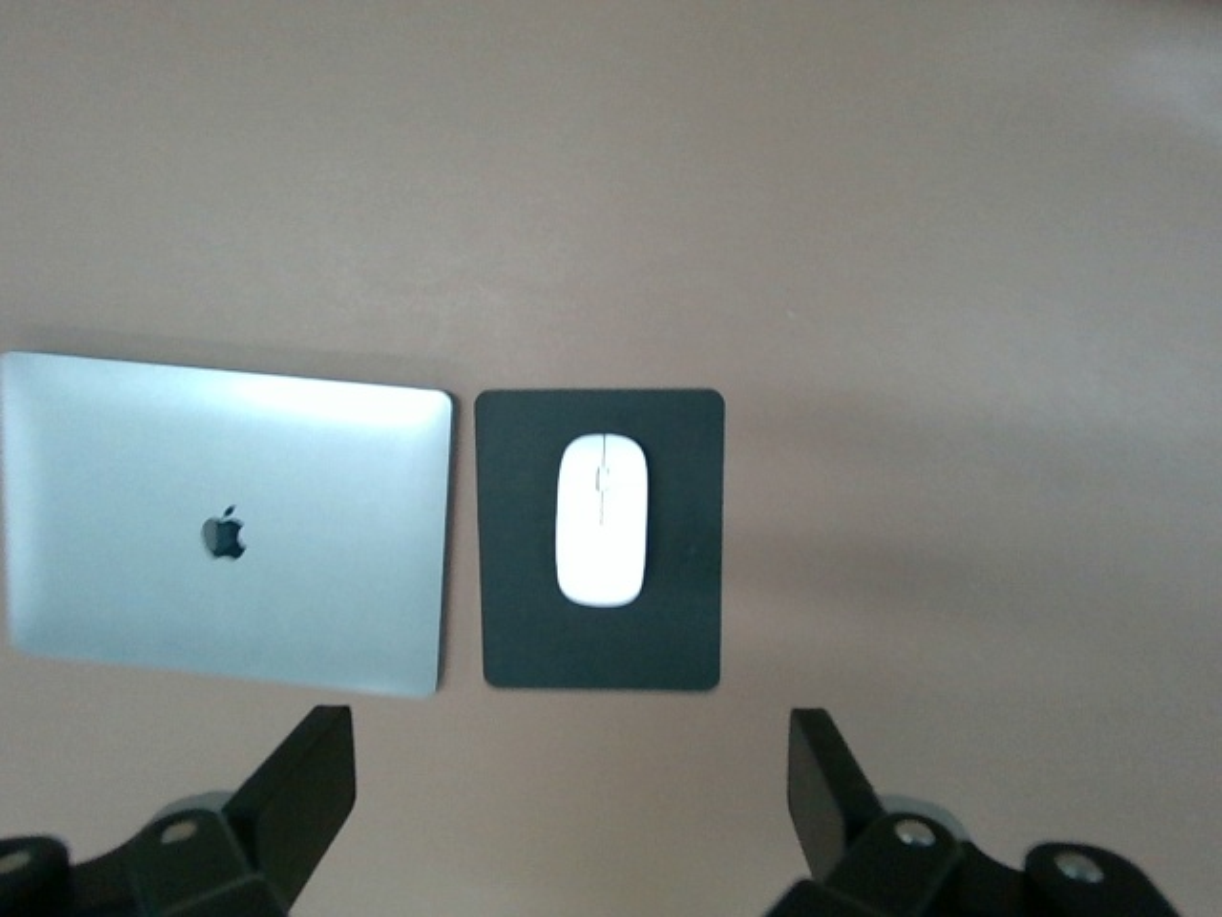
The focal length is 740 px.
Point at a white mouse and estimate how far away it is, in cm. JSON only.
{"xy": [604, 472], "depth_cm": 47.6}
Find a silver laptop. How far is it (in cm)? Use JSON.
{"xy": [210, 520], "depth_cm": 49.4}
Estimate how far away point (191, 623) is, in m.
0.507
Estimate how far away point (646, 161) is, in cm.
46.2
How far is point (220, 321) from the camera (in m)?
0.483
